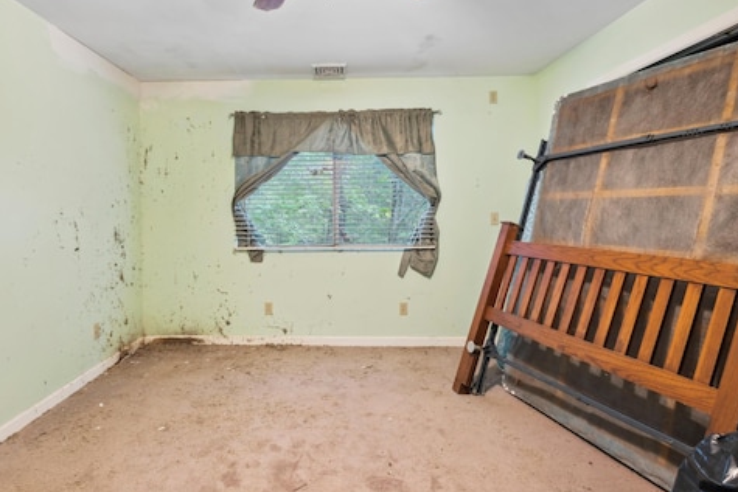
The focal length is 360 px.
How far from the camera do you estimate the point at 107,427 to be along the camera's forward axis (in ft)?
6.10

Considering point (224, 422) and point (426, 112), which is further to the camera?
point (426, 112)

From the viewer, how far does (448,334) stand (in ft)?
10.7

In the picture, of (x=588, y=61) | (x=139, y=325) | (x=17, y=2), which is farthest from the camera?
(x=139, y=325)

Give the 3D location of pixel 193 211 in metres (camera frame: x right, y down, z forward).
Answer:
(-1.53, -0.30, 2.93)

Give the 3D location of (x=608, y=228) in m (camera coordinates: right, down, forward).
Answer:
(1.17, -0.10, 1.99)

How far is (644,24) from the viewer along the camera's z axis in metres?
2.05

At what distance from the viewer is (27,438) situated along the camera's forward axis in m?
1.72

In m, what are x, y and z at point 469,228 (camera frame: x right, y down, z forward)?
(0.81, -0.17, 3.19)

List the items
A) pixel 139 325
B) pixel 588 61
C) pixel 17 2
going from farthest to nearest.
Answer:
pixel 139 325
pixel 588 61
pixel 17 2

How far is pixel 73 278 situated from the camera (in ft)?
6.95

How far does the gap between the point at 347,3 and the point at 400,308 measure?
229cm

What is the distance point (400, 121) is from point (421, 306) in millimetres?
1566

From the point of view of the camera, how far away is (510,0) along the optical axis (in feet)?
6.33

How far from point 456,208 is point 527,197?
766 mm

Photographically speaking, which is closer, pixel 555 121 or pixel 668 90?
pixel 668 90

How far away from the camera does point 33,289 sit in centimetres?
182

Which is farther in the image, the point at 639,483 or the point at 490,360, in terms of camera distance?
the point at 490,360

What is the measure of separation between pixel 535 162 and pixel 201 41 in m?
2.27

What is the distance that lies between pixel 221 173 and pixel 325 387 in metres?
1.89

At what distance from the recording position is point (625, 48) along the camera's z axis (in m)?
2.18

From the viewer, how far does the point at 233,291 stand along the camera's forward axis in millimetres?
3043

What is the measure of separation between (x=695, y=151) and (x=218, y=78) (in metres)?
3.00
